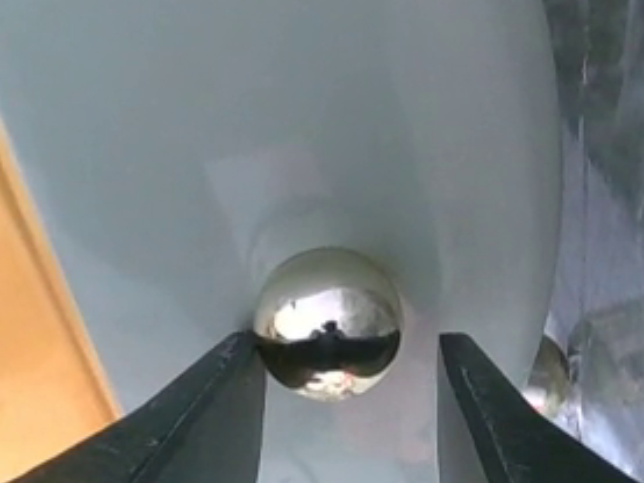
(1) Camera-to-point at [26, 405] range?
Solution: 164 mm or so.
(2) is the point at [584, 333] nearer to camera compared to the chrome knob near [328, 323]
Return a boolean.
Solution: False
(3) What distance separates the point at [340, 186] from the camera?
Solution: About 143 mm from the camera.
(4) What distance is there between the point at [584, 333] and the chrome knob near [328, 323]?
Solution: Somewhere around 92 mm.
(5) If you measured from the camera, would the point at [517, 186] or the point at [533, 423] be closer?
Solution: Should be the point at [533, 423].
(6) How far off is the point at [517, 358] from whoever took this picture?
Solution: Maybe 171 mm.
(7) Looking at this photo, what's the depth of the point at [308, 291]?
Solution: The camera is 141 mm from the point at [308, 291].
